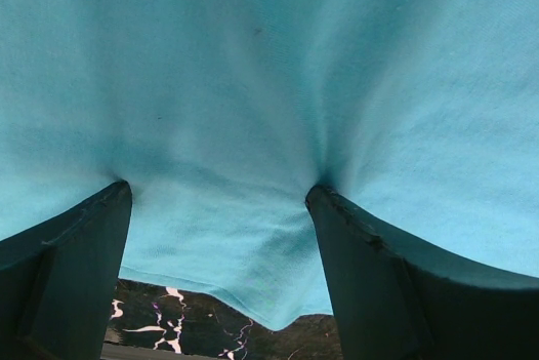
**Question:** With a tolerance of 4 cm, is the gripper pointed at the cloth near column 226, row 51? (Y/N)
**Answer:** N

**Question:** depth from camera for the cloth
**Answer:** 11.5 cm

